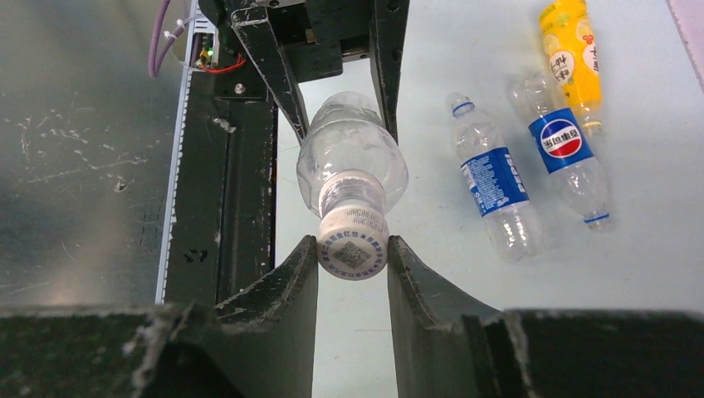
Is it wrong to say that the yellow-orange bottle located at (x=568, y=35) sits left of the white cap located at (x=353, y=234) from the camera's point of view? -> yes
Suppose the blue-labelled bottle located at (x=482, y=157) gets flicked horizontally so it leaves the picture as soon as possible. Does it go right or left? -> right
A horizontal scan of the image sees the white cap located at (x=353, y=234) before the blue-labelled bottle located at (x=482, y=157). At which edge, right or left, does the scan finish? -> right
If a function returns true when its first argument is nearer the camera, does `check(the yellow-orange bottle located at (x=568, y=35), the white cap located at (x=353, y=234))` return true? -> no
